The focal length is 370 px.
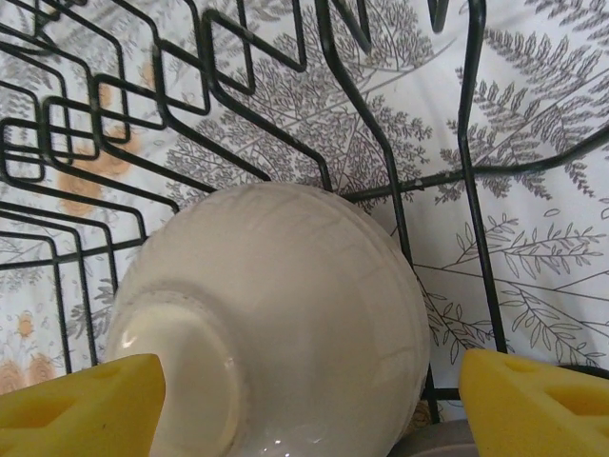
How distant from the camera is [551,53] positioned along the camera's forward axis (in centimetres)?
13.7

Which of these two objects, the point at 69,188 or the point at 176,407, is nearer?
the point at 176,407

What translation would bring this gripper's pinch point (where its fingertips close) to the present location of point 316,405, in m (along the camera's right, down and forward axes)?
(0.001, 0.010, 0.001)

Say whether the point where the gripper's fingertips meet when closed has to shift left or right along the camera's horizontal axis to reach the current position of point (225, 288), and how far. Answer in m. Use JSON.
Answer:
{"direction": "left", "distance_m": 0.022}

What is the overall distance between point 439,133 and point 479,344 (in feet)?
0.285

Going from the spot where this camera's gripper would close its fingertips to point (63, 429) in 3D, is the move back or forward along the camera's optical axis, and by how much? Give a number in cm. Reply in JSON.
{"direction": "back", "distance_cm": 3.4}

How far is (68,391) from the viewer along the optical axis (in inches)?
2.80

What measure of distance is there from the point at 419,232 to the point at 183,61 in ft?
0.509

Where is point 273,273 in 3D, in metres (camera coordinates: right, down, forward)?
(-0.009, 0.012, 0.097)

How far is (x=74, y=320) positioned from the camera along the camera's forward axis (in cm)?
24.9

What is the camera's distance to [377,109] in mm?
164

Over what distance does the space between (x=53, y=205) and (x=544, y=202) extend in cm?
29.2

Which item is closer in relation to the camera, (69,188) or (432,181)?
(432,181)

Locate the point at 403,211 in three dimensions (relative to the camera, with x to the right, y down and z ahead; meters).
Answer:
(0.041, -0.007, 0.159)

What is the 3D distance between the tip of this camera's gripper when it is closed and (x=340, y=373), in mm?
8

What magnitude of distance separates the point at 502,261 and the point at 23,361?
327 millimetres

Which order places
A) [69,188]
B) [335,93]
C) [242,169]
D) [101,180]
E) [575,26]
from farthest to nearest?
[69,188] > [101,180] > [242,169] > [335,93] > [575,26]

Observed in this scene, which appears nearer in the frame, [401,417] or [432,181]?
[401,417]

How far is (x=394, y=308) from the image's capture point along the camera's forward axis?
108mm

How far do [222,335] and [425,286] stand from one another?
0.313ft

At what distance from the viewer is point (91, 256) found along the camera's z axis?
24.2 centimetres

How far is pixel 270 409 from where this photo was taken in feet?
0.303

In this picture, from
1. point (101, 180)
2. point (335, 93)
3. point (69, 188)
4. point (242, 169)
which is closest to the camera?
point (335, 93)

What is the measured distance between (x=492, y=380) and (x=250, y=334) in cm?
5.6

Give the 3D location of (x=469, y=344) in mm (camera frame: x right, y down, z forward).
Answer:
(65, 47, 149)

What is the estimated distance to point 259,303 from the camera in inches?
3.71

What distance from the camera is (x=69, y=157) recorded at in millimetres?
247
